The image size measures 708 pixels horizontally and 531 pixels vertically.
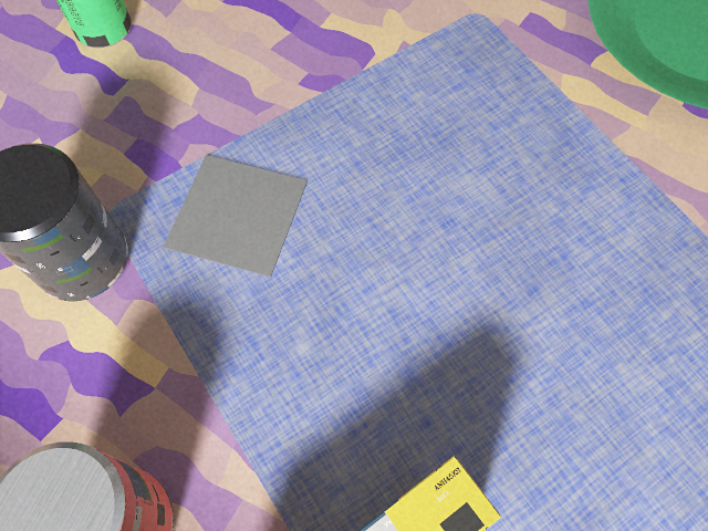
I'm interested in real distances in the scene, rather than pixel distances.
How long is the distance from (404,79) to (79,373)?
366 mm

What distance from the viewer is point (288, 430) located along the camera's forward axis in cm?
47.6

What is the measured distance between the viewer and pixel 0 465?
469 millimetres

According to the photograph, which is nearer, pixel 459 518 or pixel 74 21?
pixel 459 518

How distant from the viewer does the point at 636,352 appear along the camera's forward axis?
49.7cm

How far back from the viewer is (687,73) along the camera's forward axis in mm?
599

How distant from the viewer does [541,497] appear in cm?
45.6

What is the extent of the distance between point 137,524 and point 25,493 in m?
0.061

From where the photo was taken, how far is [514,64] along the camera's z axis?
2.002 feet

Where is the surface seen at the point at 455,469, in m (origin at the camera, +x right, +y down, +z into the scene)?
(0.055, 0.112, 0.368)

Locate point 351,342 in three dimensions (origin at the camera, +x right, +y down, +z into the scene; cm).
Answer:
(-0.2, 5.7, 50.3)

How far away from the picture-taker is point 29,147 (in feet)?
1.464

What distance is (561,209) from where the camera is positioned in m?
0.548

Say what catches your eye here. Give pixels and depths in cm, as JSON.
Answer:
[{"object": "tile", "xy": [237, 216], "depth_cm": 54.6}, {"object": "can", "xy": [56, 225], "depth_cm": 42.8}]

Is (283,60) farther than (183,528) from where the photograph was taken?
Yes

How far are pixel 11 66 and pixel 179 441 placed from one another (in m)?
0.387

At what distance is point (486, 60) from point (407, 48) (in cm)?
7.2
